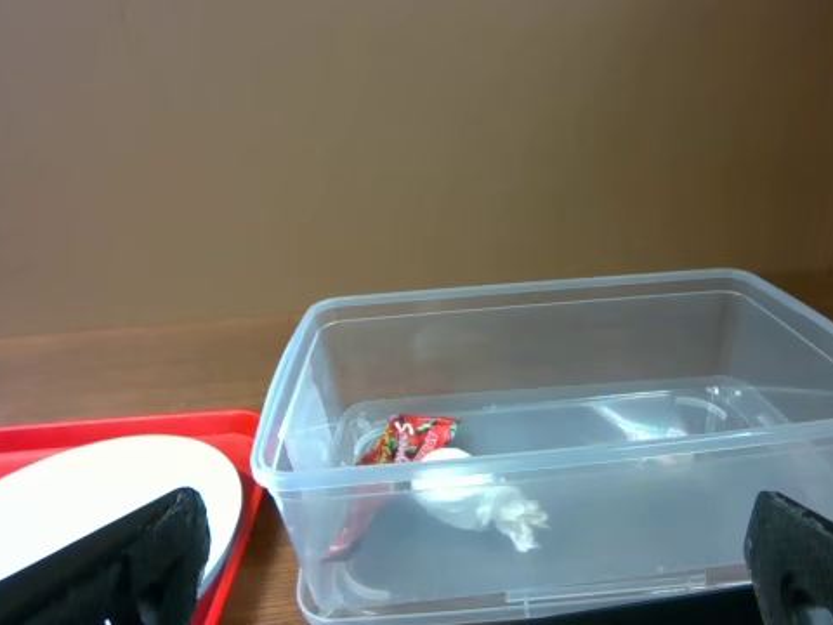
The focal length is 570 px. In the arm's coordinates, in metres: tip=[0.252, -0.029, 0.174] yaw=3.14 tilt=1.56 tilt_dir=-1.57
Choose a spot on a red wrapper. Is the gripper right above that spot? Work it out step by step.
Red wrapper: pixel (419, 433)
Where the gripper would land: below the picture
Gap right in the picture ≈ -0.047 m
Gap up in the picture ≈ 0.247 m
Picture right, in the arm's axes = (cos(yaw), sin(yaw)) = (cos(3.14), sin(3.14)) = (-1.000, 0.002)
Picture up, in the arm's axes = (-sin(yaw), cos(yaw)) = (-0.002, -1.000)
Move = gap right · picture right + gap up · picture up = -0.047 · (-1.000, 0.002) + 0.247 · (-0.002, -1.000) = (0.047, -0.247) m
Goal = tip + move = (0.252, -0.029) + (0.047, -0.247) = (0.299, -0.276) m
Length of the move = √(0.047² + (-0.247)²) = 0.251 m
Lined up (within 0.02 m)? 0.251 ≥ 0.02, so no
